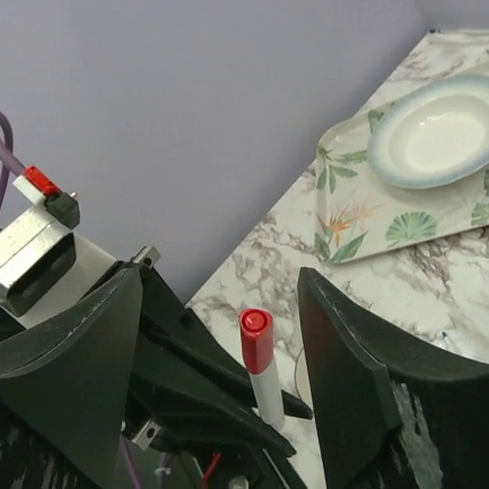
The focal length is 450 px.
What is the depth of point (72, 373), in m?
0.085
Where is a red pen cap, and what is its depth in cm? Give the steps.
Location: (254, 340)
Opposite edges: (241, 341), (272, 340)
Apparent span = sqrt((272 - 241)^2 + (341 - 340)^2) = 31 px
True span: about 1.1 cm
Distance from the camera = focal length * true span / apparent span = 450 * 1.1 / 31 = 16.0 cm
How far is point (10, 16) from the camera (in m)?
0.562
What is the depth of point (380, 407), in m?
0.064
